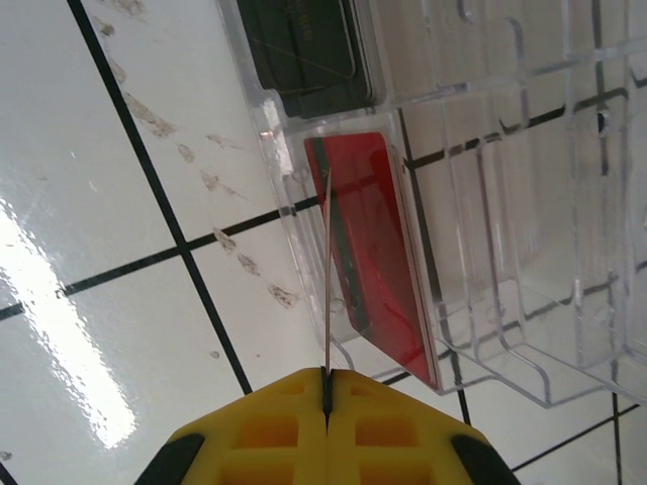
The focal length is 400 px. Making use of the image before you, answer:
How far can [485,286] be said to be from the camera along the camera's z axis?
0.20m

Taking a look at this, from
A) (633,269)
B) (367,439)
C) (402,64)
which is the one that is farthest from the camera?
(633,269)

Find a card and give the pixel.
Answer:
(328, 273)

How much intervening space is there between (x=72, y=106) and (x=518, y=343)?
0.23 metres

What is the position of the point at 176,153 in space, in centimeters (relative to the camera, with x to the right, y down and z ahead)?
(-5.3, -3.4, 14.6)

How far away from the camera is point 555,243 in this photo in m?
0.20

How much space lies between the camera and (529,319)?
212mm

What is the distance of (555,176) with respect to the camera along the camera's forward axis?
19.2cm

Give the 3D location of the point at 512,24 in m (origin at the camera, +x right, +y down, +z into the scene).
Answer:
(0.080, -0.092, 0.166)

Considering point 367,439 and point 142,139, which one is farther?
point 142,139

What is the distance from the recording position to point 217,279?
16.2cm

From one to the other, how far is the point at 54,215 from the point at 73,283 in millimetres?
26

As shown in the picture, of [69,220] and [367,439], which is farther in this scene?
[69,220]

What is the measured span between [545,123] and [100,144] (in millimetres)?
187

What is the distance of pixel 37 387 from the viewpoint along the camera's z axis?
155mm

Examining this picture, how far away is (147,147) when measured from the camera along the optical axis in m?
0.14

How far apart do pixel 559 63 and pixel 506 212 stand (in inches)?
2.73

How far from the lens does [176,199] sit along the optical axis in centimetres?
15.0
